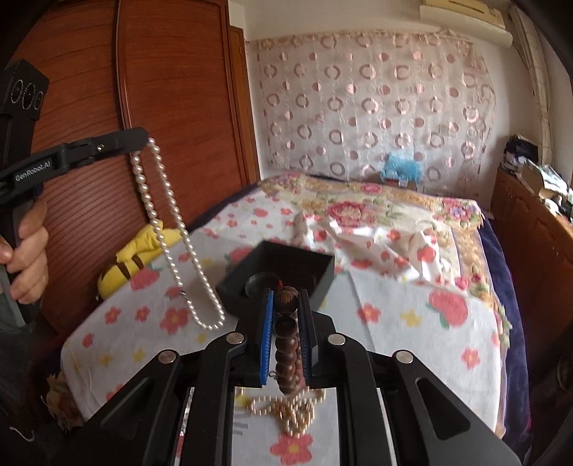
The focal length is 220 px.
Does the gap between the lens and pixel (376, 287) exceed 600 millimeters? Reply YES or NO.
NO
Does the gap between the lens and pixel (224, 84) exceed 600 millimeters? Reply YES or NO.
YES
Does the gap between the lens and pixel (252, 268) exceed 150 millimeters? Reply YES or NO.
YES
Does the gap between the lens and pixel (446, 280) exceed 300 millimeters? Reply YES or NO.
YES
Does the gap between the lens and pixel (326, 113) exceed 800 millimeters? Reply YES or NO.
YES
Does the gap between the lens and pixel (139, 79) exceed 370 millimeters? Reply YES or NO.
YES
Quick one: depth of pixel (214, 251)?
roughly 457 millimeters
